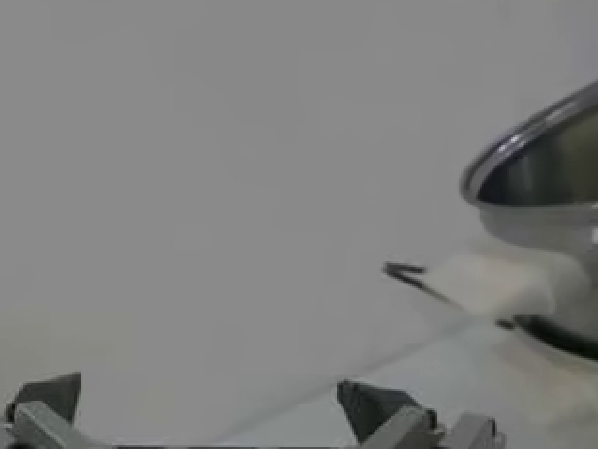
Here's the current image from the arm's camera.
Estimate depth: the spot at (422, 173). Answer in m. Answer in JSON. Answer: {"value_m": 0.683}
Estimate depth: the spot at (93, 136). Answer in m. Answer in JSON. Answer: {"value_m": 0.607}
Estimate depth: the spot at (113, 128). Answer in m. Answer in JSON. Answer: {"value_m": 0.610}
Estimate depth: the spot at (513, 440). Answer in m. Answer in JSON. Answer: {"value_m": 0.531}
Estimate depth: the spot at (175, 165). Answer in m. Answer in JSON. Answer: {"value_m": 0.629}
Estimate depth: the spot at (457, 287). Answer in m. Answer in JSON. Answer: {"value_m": 0.335}
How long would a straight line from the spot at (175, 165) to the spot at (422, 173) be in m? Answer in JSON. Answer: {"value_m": 0.252}
